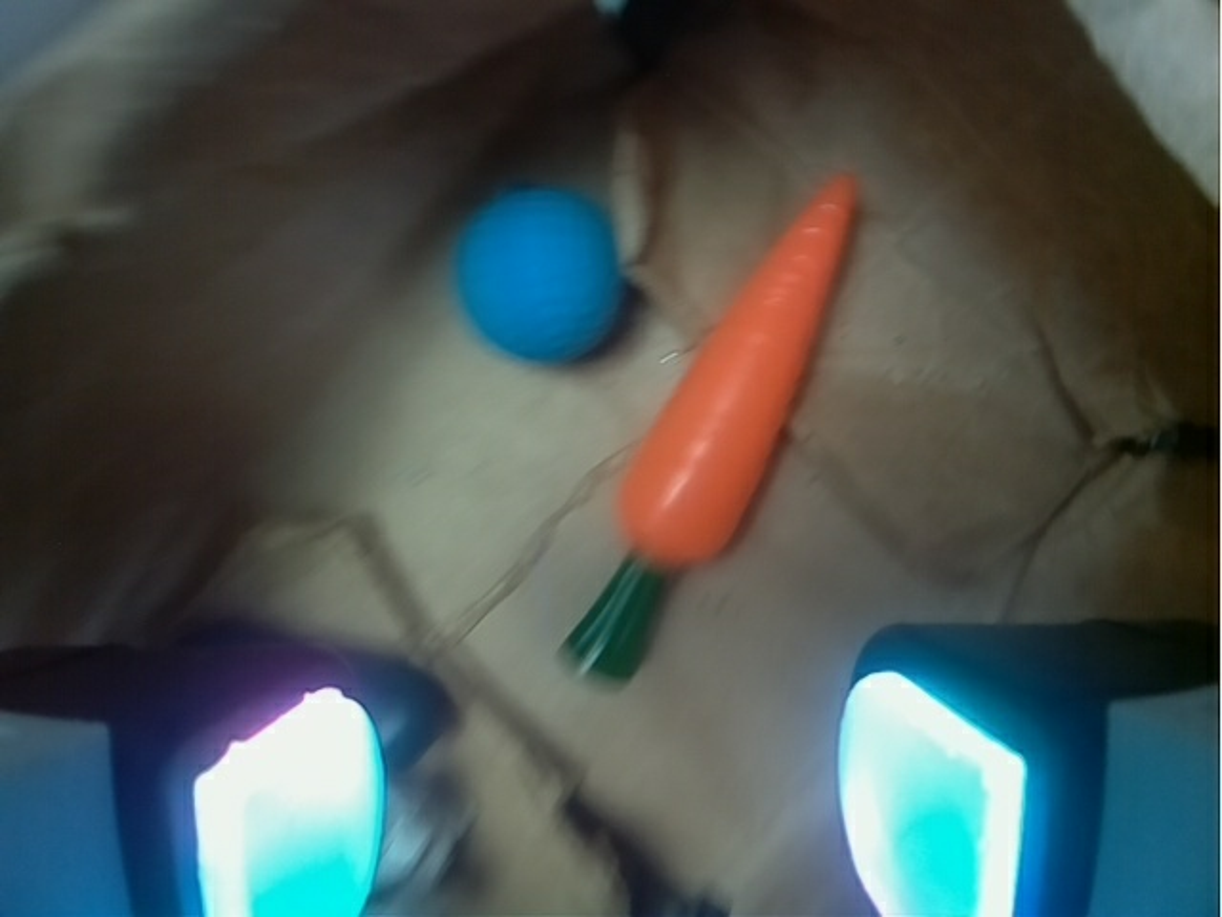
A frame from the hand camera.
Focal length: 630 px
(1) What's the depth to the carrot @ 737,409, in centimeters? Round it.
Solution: I'd say 14 cm.
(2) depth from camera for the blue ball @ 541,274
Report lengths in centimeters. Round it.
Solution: 13 cm, roughly.
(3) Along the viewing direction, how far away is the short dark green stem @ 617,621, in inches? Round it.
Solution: Its depth is about 6 in.
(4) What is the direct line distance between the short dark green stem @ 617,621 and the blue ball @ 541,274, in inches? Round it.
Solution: Straight line: 3 in.
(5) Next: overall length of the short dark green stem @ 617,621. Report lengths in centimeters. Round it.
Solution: That's around 3 cm.
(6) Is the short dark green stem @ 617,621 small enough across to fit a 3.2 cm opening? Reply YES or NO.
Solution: YES
